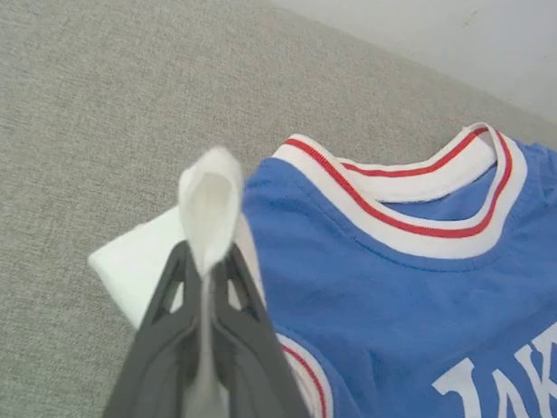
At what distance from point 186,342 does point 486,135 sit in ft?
0.85

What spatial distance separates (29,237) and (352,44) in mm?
280

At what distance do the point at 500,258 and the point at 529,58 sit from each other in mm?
378

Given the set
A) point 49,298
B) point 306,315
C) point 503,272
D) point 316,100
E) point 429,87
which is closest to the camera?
point 49,298

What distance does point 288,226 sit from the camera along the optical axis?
0.20 meters

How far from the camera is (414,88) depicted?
33.9cm

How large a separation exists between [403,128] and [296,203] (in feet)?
0.42

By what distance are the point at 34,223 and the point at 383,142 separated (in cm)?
19.7

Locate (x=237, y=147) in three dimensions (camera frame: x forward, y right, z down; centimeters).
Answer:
(22.3, -2.1, -3.0)

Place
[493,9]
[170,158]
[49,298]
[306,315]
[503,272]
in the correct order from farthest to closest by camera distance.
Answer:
[493,9] → [503,272] → [170,158] → [306,315] → [49,298]

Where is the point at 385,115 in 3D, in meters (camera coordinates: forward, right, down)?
(0.295, 0.067, -0.060)

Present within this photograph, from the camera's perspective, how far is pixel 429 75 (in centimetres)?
36.9

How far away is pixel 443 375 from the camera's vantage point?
196 mm

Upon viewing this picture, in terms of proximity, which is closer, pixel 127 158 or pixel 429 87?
pixel 127 158

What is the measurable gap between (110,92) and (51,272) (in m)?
0.10

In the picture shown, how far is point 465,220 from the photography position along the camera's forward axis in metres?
0.24

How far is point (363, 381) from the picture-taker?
17.6 centimetres

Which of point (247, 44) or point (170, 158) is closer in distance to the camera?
point (170, 158)

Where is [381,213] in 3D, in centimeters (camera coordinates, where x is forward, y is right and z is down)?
(22.2, 4.8, 0.2)

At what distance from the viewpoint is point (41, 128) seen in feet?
0.60

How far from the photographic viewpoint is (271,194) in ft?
0.65

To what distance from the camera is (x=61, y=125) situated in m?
0.19
